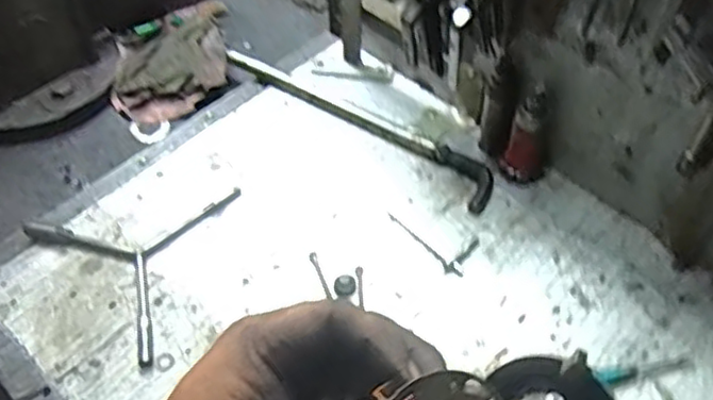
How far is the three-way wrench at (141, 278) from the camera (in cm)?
75.6
